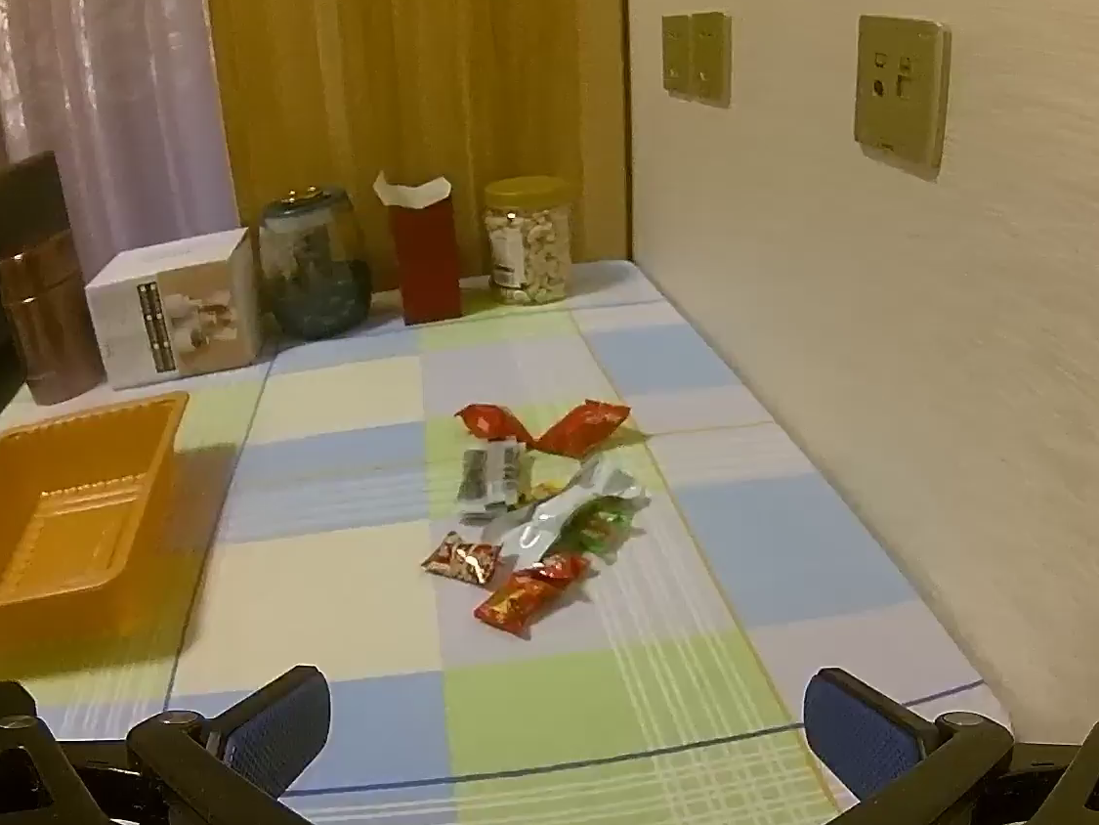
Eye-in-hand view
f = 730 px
Input: Find the true width of the nut jar near column 528, row 207. A rough figure will do.
Output: 9 centimetres
Input: Guess how far the nut jar near column 528, row 207 is from the lens. A rough figure will do.
Output: 78 centimetres
Input: What is the depth value of the orange plastic tray? A rough figure will do.
Output: 51 centimetres
Input: From this vantage point, how far off is the white box near column 176, row 309? A rough figure will do.
Output: 70 centimetres
